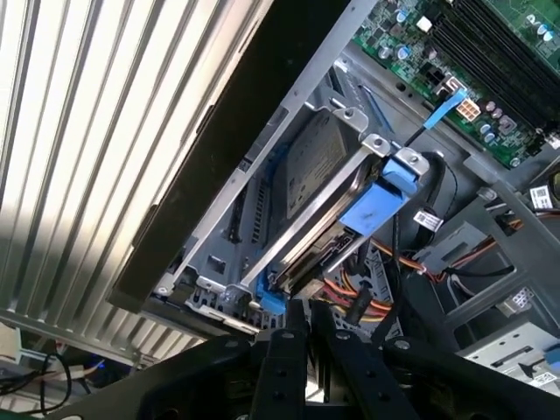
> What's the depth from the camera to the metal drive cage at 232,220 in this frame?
~9.8 in
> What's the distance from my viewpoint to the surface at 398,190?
~6.6 in
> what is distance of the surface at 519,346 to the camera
~8.8 in
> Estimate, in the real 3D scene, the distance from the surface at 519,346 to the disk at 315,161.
~7.1 in
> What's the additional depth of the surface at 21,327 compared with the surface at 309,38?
~15.5 in
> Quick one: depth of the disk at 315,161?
~9.2 in
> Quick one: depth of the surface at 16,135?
~12.8 in
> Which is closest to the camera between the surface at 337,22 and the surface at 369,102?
the surface at 337,22
